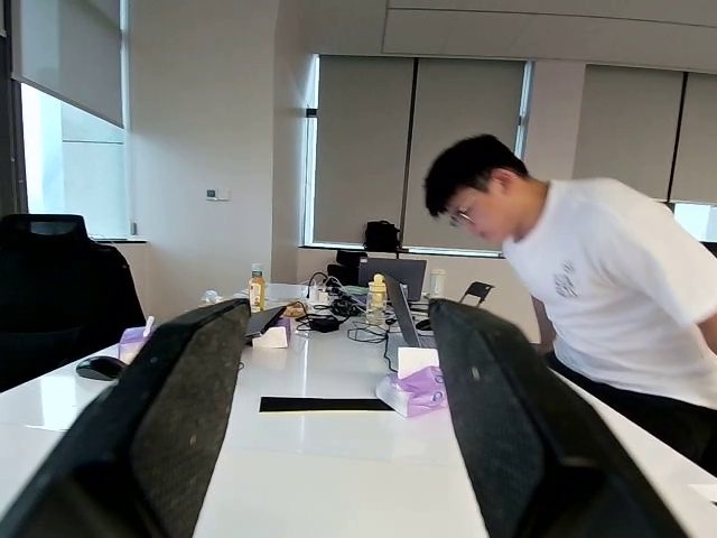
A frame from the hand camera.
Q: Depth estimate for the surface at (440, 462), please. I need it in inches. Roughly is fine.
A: 19 inches
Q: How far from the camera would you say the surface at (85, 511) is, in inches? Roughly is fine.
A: 2 inches
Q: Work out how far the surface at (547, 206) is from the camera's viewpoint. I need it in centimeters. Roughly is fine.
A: 74 centimeters
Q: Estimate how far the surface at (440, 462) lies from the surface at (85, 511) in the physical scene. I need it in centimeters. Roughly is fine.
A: 52 centimeters
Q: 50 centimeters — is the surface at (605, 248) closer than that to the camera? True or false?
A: false
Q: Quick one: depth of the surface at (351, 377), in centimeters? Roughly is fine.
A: 77 centimeters
